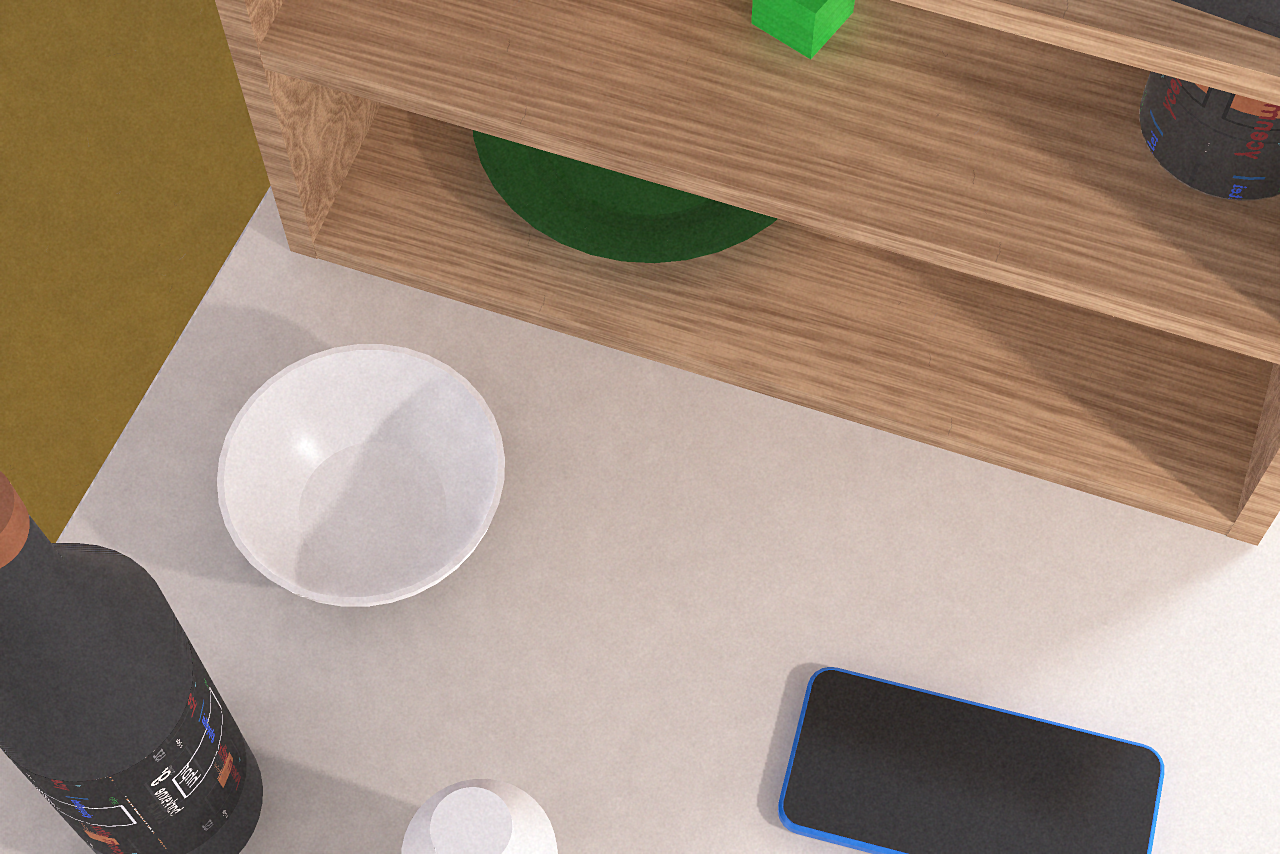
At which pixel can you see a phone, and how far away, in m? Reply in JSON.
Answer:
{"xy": [960, 776], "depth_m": 0.886}

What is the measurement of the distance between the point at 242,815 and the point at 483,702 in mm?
114

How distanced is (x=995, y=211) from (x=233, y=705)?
386 mm

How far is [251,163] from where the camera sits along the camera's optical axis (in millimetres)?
1838

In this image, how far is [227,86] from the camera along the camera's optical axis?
73.80 inches

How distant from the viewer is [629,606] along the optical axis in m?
0.931

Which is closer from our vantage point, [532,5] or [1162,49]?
[1162,49]

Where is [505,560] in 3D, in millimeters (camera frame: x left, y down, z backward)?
(60, 60, -941)

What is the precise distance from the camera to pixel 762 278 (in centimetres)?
98.9

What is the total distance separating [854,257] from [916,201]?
0.166 m

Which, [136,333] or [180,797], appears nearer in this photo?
[180,797]

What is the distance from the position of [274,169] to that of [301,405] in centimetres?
10.7

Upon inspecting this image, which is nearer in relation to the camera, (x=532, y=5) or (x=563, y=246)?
(x=532, y=5)

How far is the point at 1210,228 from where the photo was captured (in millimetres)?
822

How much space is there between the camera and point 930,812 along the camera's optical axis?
0.880m

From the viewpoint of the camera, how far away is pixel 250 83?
0.890 meters

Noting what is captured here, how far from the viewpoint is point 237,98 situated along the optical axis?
1.869 m

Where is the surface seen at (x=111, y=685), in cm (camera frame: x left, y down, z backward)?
(17.7, 8.6, -70.3)
